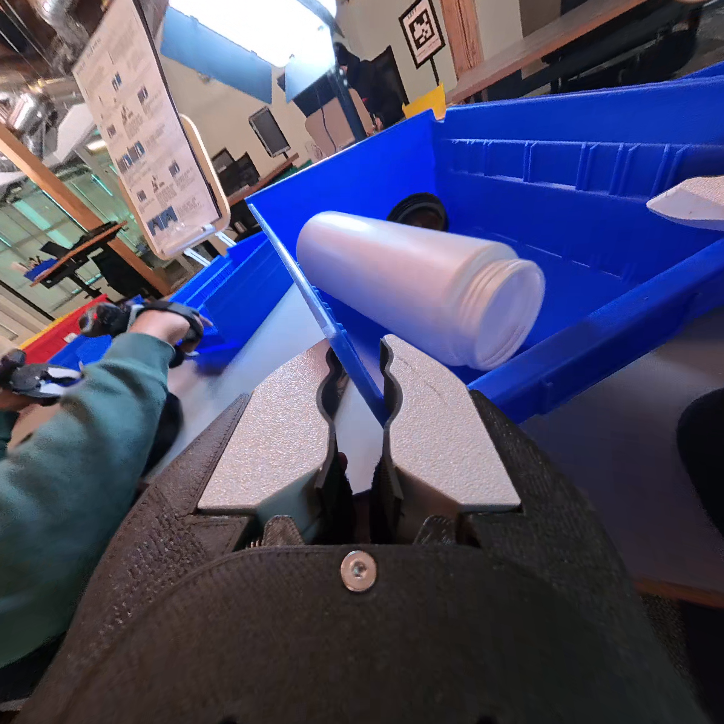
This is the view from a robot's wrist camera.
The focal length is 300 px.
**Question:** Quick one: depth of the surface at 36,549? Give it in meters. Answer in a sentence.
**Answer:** The distance from the camera to the surface at 36,549 is 0.257 meters.

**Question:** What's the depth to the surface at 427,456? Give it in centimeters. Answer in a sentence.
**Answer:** The z-distance from the camera to the surface at 427,456 is 7.3 centimeters.

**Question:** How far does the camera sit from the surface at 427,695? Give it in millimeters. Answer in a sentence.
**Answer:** Seen from the camera, the surface at 427,695 lies at a depth of 38 millimeters.

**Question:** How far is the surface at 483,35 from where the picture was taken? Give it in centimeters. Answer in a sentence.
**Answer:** The z-distance from the camera to the surface at 483,35 is 459.6 centimeters.

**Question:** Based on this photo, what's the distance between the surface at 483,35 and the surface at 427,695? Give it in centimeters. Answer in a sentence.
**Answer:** The surface at 483,35 and the surface at 427,695 are 699.8 centimeters apart.

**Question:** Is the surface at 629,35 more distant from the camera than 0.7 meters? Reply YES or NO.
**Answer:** YES

